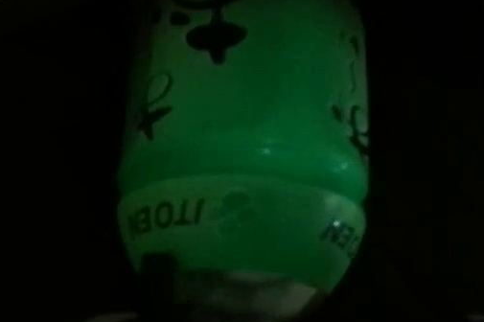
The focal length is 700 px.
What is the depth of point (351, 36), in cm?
16.4
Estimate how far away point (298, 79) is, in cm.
15.1
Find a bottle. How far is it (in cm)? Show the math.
Position in the image: (244, 122)
Edge pixels: (121, 195), (365, 195)
Span in the image = 365 − 121 = 244 px
Physical span ≈ 5.3 cm
Depth = focal length × physical span ÷ span in the image = 700 × 5.3 ÷ 244 = 15.2 cm
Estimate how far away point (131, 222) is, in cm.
15.6
